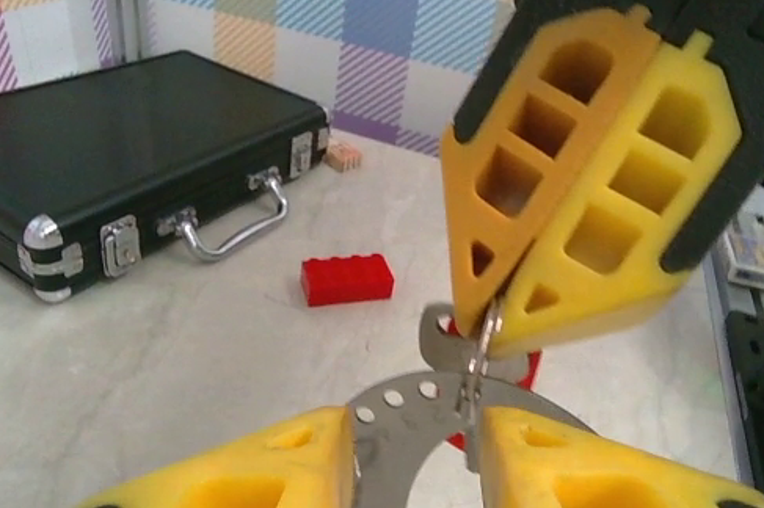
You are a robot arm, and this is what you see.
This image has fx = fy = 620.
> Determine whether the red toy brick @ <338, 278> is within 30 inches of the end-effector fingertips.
Yes
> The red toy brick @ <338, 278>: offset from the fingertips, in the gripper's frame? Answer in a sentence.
In the tool frame, the offset from the fingertips to the red toy brick @ <338, 278> is 2.1 inches to the left, 6.7 inches down and 12.3 inches forward.
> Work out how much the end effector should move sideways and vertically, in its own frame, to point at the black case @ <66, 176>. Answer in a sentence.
The in-plane displacement from the gripper axis to the black case @ <66, 176> amounts to 9.4 inches to the left and 3.6 inches down.
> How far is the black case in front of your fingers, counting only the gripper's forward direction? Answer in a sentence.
Measured along the approach axis, the fingertips are short of the black case by 12.7 inches.
